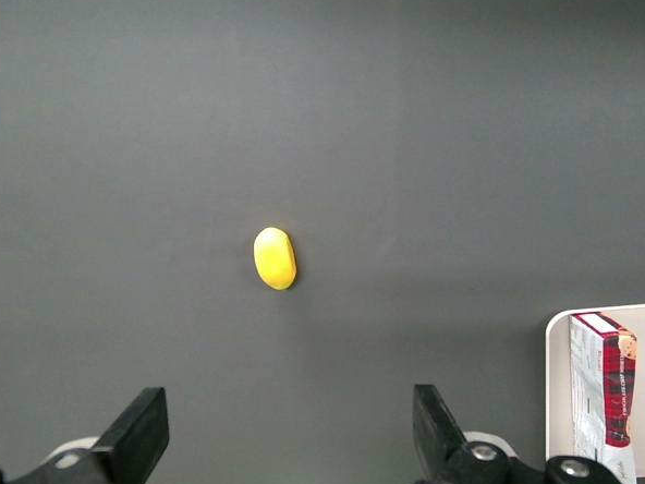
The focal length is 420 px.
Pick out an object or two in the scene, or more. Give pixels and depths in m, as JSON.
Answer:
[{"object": "yellow lemon-like fruit", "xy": [274, 257], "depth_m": 0.553}]

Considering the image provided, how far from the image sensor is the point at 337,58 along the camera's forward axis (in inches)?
21.34

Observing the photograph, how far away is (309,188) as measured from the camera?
571 millimetres

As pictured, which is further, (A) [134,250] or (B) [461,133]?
(A) [134,250]

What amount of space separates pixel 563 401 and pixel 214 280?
21.12 inches

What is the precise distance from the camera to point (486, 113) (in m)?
0.546

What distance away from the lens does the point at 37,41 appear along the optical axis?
1.808ft

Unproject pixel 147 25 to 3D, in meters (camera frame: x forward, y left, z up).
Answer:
(0.543, 0.224, 0.278)

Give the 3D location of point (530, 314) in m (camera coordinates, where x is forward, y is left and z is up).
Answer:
(0.591, -0.291, -0.102)

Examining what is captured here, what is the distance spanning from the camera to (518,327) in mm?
595

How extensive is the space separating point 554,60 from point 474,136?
130mm

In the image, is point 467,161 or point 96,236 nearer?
point 467,161

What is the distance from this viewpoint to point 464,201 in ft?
1.859

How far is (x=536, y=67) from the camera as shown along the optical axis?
1.754ft

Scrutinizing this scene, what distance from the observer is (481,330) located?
0.597 meters

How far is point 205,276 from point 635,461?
687mm

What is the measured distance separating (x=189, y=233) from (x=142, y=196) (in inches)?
3.20
